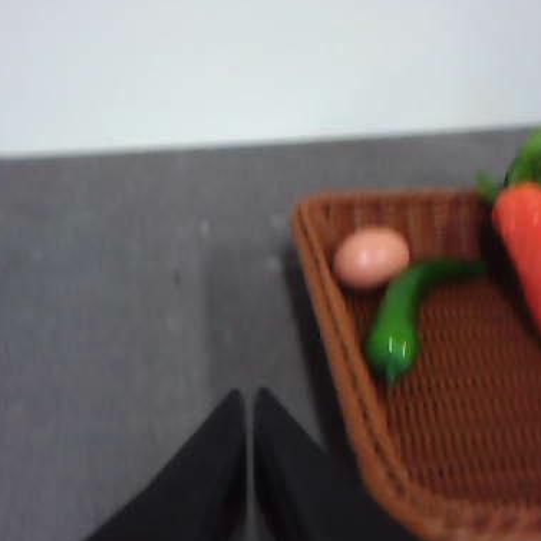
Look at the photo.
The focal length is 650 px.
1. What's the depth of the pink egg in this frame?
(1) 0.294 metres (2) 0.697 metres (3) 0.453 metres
(3) 0.453 metres
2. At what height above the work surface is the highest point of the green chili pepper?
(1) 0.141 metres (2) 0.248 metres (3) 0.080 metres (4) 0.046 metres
(4) 0.046 metres
